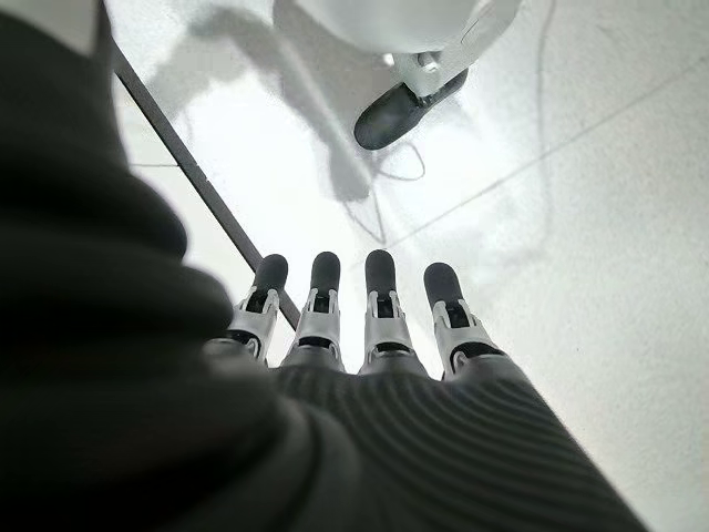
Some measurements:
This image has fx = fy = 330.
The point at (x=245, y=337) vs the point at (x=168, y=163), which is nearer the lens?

the point at (x=245, y=337)

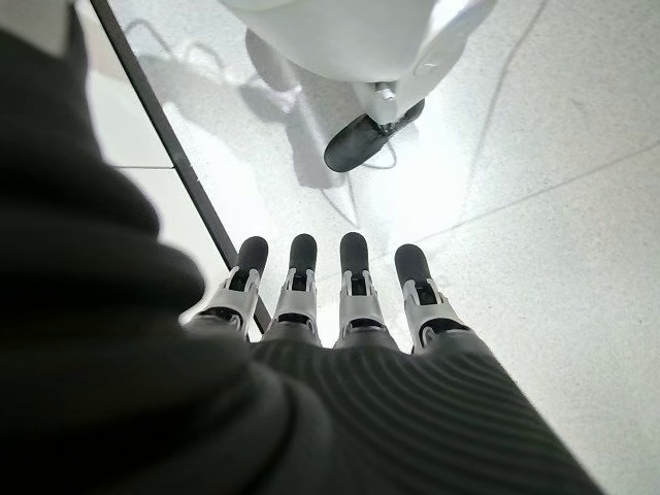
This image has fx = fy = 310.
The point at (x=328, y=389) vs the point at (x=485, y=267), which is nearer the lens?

the point at (x=328, y=389)

